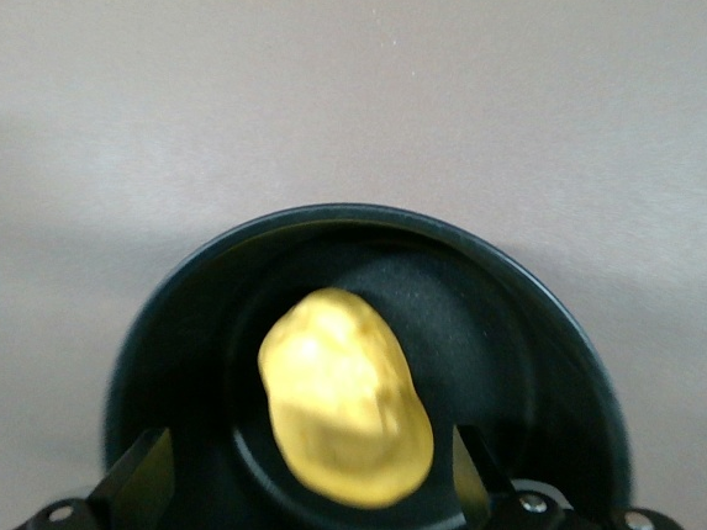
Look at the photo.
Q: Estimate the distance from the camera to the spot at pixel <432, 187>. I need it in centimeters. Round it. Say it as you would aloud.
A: Twenty-three centimetres.
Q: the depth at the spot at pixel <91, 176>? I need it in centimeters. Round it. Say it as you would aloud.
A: Twenty-six centimetres.
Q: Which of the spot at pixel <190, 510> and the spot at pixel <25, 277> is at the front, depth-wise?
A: The spot at pixel <190, 510>.
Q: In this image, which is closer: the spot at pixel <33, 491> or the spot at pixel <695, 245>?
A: The spot at pixel <695, 245>.
